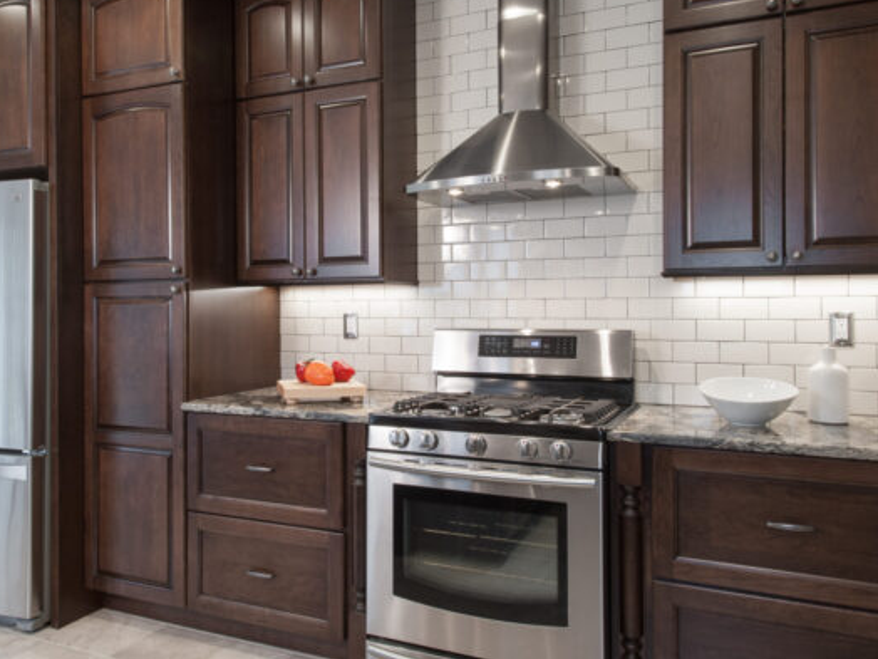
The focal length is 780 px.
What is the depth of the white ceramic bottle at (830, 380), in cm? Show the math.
Edges: (827, 345), (827, 425)
True size ≈ 24.6 cm
Size in pixels = 425 - 345 = 80 px
Depth = focal length * true size / size in pixels = 780 * 24.6 / 80 = 239.8 cm
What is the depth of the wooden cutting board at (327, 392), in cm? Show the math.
Edges: (277, 391), (367, 391)
True size ≈ 33.9 cm
Size in pixels = 367 - 277 = 90 px
Depth = focal length * true size / size in pixels = 780 * 33.9 / 90 = 293.8 cm
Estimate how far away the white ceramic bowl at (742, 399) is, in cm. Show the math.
Edges: (698, 390), (799, 390)
True size ≈ 30.4 cm
Size in pixels = 799 - 698 = 101 px
Depth = focal length * true size / size in pixels = 780 * 30.4 / 101 = 234.8 cm
